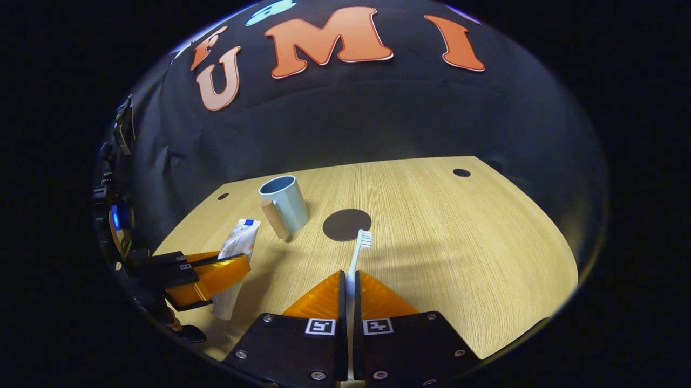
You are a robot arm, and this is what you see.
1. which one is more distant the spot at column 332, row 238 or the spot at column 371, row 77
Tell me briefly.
The spot at column 371, row 77 is deeper.
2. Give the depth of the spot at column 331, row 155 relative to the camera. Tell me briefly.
The camera is 543 mm from the spot at column 331, row 155.
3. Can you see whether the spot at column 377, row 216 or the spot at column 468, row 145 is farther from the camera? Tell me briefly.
The spot at column 468, row 145 is the more distant one.
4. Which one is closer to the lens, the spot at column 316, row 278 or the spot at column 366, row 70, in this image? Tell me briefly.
Going with the spot at column 316, row 278.
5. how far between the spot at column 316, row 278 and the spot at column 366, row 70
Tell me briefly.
roughly 538 mm
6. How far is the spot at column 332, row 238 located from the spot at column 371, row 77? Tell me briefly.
About 459 mm.
